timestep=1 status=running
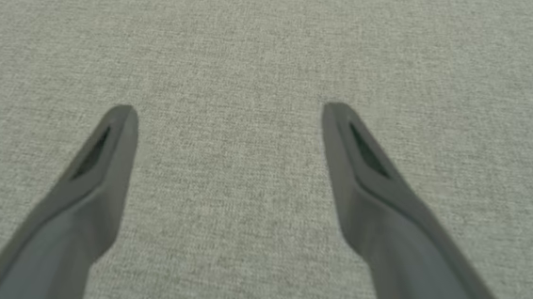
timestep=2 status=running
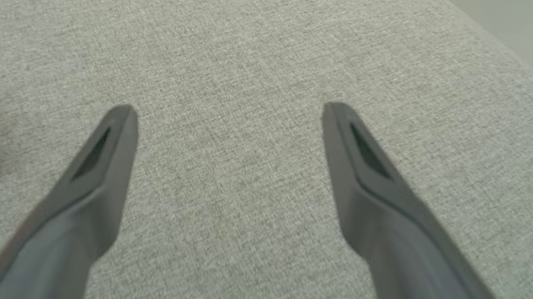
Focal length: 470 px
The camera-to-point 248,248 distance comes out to 17.4 centimeters.
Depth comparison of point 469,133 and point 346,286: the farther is point 469,133.
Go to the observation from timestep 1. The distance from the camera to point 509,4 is 29.6 centimeters.
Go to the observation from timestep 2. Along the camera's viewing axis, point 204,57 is 22.1 centimeters out.
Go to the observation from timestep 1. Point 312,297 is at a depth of 16.3 centimeters.
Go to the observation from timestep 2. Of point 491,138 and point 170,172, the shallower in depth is point 170,172.
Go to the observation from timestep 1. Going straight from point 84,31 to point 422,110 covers 18.1 centimeters.
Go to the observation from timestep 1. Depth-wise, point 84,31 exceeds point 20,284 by 18.3 centimeters.
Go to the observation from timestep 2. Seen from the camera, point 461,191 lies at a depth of 20.1 centimeters.
